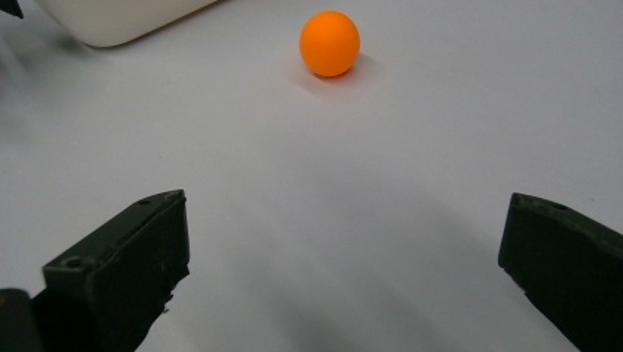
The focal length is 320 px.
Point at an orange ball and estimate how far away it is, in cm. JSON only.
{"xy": [329, 34], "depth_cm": 19.7}
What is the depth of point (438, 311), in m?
0.125
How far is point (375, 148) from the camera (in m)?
0.179
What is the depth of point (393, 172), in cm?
16.8
